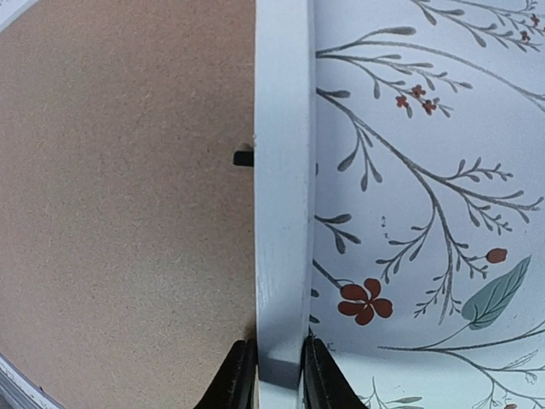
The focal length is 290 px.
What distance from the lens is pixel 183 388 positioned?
11.7 cm

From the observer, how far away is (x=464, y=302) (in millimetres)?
83

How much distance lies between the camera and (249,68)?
8.5 cm

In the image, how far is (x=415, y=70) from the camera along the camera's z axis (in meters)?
0.08

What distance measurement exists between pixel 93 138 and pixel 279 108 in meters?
0.08

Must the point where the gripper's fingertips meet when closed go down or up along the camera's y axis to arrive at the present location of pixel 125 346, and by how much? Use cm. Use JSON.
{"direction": "down", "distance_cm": 1.9}

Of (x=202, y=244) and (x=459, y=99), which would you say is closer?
(x=459, y=99)

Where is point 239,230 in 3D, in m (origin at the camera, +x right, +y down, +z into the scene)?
(-0.011, 0.009, 0.095)

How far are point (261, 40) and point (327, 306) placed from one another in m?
0.09

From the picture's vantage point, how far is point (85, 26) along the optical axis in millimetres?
96

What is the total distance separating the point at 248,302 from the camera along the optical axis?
0.10 metres

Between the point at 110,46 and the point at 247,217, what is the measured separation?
91mm

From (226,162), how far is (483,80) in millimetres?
88

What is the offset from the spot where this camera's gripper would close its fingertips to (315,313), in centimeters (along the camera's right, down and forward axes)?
(1.3, -1.3, 0.4)

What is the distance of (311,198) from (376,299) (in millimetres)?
42

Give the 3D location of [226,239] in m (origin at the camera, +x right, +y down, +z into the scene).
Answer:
(-0.016, 0.012, 0.097)

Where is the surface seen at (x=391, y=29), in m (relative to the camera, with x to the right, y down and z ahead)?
(0.037, -0.055, 0.075)

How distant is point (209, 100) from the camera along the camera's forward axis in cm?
9.0

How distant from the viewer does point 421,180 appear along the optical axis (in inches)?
3.20

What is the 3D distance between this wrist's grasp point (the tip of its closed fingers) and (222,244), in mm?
43

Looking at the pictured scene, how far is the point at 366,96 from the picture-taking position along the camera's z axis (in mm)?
81

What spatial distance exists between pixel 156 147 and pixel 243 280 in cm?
5.6

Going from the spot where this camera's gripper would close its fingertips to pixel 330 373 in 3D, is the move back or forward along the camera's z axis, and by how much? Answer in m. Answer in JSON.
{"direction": "back", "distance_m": 0.024}

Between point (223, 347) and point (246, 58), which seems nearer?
point (246, 58)
